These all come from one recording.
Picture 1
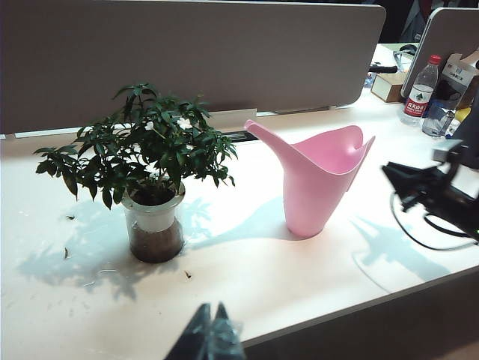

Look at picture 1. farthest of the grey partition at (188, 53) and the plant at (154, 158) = the grey partition
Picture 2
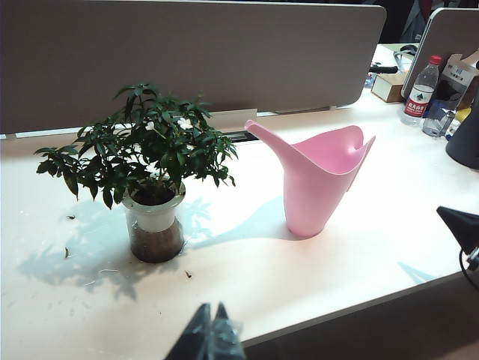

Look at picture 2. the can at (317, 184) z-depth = 23.6 inches
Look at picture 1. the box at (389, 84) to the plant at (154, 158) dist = 45.4 inches
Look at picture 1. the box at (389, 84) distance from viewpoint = 52.5 inches
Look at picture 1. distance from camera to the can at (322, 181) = 23.5 inches
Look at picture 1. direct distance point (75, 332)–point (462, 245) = 31.0 inches
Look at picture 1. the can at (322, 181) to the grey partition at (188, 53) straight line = 21.8 inches
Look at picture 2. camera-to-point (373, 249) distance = 28.5 inches
